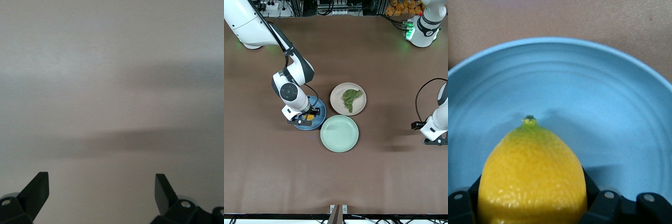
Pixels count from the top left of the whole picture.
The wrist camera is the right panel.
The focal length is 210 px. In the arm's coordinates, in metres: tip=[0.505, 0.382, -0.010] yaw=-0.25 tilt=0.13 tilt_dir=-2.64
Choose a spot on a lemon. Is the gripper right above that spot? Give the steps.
Lemon: pixel (531, 178)
Going straight down, the gripper lands at: (536, 171)
Error right in the image: about 0.008 m (as if seen from straight overhead; perspective puts the point's pixel left of the landing spot)
Error up in the image: about 0.034 m (as if seen from straight overhead; perspective puts the point's pixel below the landing spot)
Image right, in the arm's axes = (cos(yaw), sin(yaw)) = (cos(-0.25), sin(-0.25)) = (0.969, -0.247)
Image up, in the arm's axes = (-sin(yaw), cos(yaw)) = (0.247, 0.969)
Move = error right * image right + error up * image up = 0.008 * (0.969, -0.247) + 0.034 * (0.247, 0.969) = (0.016, 0.031) m
Target = tip + move = (0.505, 0.382) + (0.016, 0.031) = (0.521, 0.413) m
Distance to move = sqrt(0.016^2 + 0.031^2) = 0.035 m
Lined up (within 0.02 m)? 0.035 >= 0.02, so no
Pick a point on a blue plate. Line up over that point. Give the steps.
Blue plate: pixel (635, 126)
Going straight down, the gripper lands at: (536, 171)
Error right in the image: about 0.067 m
Error up in the image: about 0.045 m
Image right, in the arm's axes = (cos(yaw), sin(yaw)) = (cos(-0.25), sin(-0.25)) = (0.969, -0.247)
Image up, in the arm's axes = (-sin(yaw), cos(yaw)) = (0.247, 0.969)
Move = error right * image right + error up * image up = 0.067 * (0.969, -0.247) + 0.045 * (0.247, 0.969) = (0.076, 0.027) m
Target = tip + move = (0.505, 0.382) + (0.076, 0.027) = (0.581, 0.409) m
Distance to move = sqrt(0.076^2 + 0.027^2) = 0.081 m
Lined up before moving (within 0.02 m)? 0.081 >= 0.02, so no
